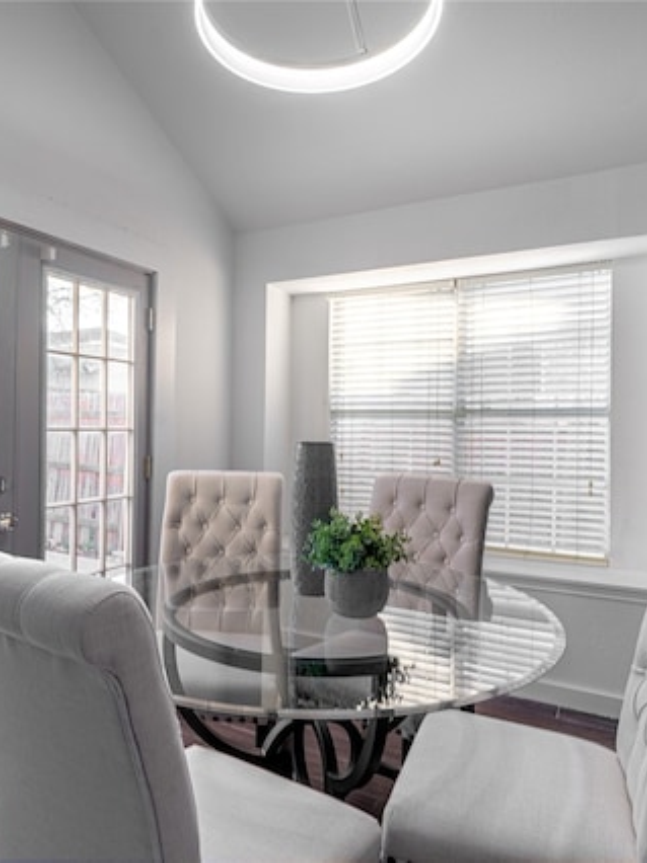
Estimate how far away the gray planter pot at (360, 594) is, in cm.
172.0
